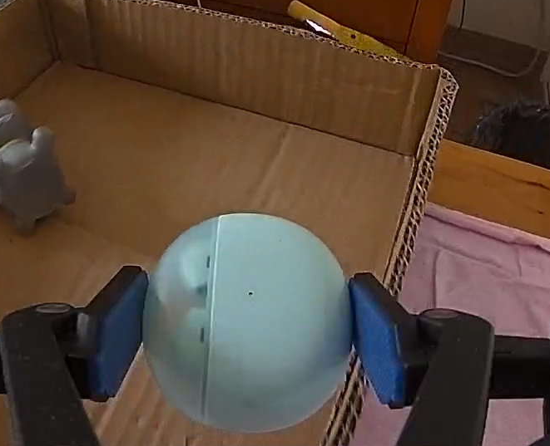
Tell me the distance from the viewpoint to the box at pixel (237,53). Report lengths in meters. Format: JSON
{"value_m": 0.330}
what is distance of the spot at pixel (284,386) to the camera
Report lengths in meters. Format: JSON
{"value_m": 0.122}
From where this photo was taken, how far away is the light teal ball at pixel (245,333)? Report lengths in meters. Format: JSON
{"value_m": 0.122}
How long would a straight line from the spot at pixel (358,222) to the box at pixel (237,53) be? Report lengths in meters. Format: JSON
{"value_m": 0.113}
Is the spot at pixel (519,43) further away from the camera than the spot at pixel (65,241)? Format: JSON
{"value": true}
Is the spot at pixel (166,61) or is the spot at pixel (521,316) the farther one from the camera? Format: JSON
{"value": "spot at pixel (166,61)"}
I'd like to know the distance between the spot at pixel (284,386) and the light teal ball at pixel (245,333). Report lengths in meters. Format: JSON
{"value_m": 0.013}
For this image, determine the depth of the spot at pixel (358,222). Report lengths in meters. Format: JSON
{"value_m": 0.311}
